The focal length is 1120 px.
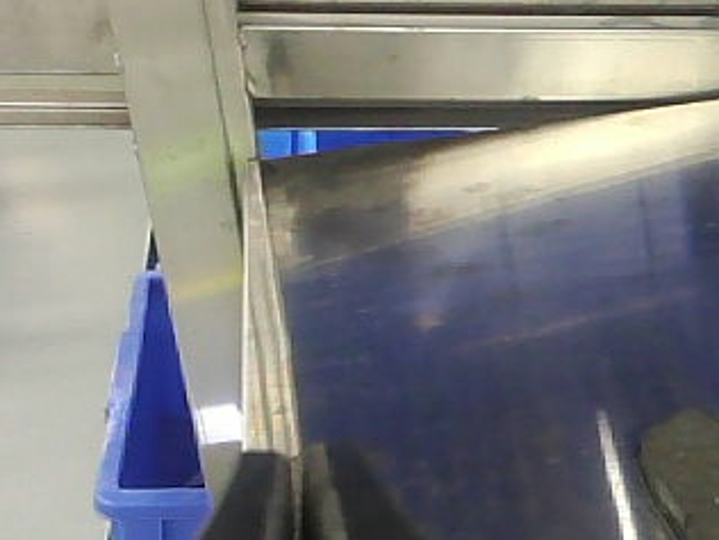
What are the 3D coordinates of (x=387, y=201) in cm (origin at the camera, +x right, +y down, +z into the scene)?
(1.4, -3.3, 53.9)

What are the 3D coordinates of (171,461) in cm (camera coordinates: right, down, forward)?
(-15.1, 15.4, 90.0)

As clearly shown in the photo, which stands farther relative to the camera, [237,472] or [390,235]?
[390,235]

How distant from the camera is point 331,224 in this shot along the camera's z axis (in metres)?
0.524

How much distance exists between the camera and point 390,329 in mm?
439

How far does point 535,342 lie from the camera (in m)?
0.418

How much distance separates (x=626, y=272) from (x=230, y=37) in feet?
0.782

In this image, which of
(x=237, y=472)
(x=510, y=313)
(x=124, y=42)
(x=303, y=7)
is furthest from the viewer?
(x=303, y=7)

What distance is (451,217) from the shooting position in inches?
20.38

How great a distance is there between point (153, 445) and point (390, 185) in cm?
42.1

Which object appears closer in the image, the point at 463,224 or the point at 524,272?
the point at 524,272

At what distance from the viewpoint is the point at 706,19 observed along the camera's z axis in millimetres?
622

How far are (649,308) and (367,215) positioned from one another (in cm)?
14.8

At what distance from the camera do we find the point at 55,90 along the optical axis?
639 millimetres

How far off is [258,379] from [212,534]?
317 millimetres

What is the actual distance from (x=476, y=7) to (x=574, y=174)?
0.135 meters

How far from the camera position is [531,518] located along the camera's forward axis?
0.334 metres

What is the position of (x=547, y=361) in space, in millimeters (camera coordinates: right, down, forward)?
(67, 33, 408)

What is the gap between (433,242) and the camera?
0.499m

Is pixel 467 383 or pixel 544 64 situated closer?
pixel 467 383

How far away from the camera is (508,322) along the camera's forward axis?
0.433 m

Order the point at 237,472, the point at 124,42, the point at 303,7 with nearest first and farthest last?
1. the point at 237,472
2. the point at 124,42
3. the point at 303,7

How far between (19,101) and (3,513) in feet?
3.634
